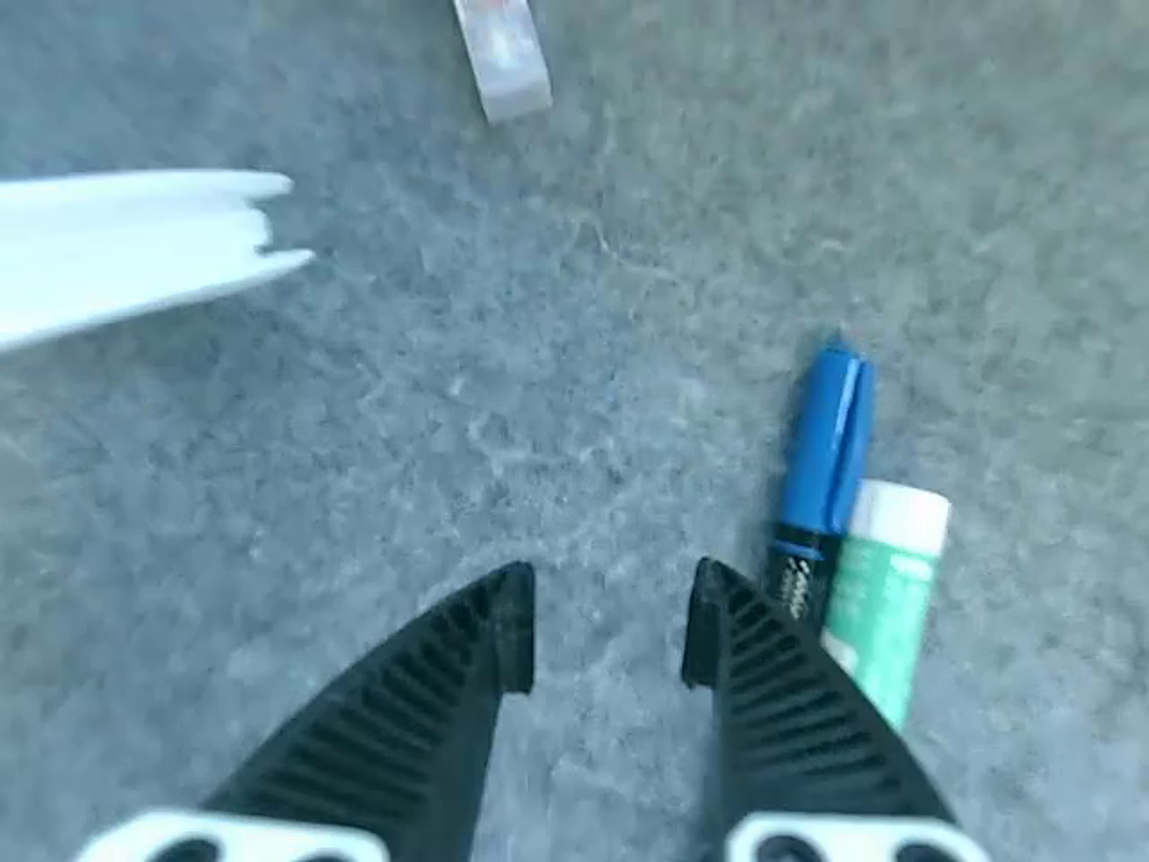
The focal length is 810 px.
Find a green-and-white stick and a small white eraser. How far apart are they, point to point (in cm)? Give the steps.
Green-and-white stick: at (889, 582), depth ≈ 16.8 cm
Small white eraser: at (505, 54), depth ≈ 18.4 cm
Difference across the image ≈ 14.2 cm
Depth difference = 18.4 - 16.8 = 1.6 cm
Straight-line distance = √(difference across the image² + depth difference²) = √(14.2² + 1.6²) = 14.3 cm
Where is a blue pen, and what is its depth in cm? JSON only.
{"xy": [824, 458], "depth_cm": 17.3}
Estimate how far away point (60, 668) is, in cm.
18.6
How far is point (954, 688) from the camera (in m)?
0.18
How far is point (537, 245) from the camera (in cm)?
19.0
